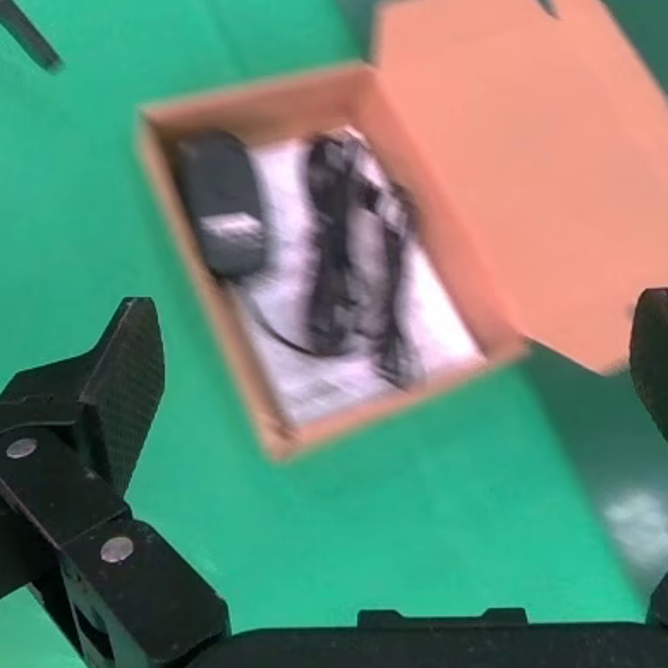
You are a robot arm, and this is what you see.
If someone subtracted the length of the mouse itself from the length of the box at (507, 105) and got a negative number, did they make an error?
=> Yes
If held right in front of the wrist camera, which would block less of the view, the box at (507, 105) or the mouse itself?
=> The mouse itself
